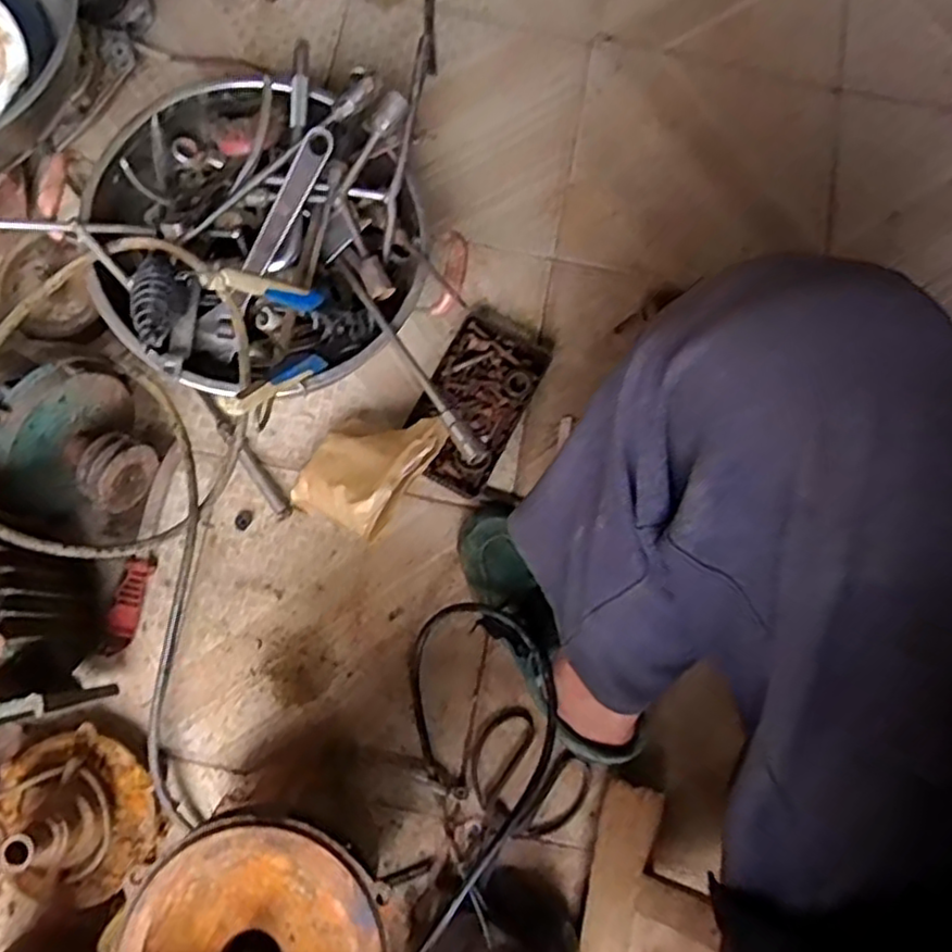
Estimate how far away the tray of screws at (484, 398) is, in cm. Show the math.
Opposite edges: (513, 327), (433, 481)
True size ≈ 18.7 cm
Size in the image = √((513 − 433)² + (481 − 327)²) = 174 px
Focal length ≈ 720 px
Depth = focal length × true size ÷ size in the image = 720 × 18.7 ÷ 174 = 77.4 cm
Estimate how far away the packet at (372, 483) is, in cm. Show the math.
Opposite edges: (436, 416), (349, 532)
True size ≈ 13.7 cm
Size in the image = √((436 − 349)² + (532 − 416)²) = 145 px
Depth = focal length × true size ÷ size in the image = 720 × 13.7 ÷ 145 = 68.0 cm
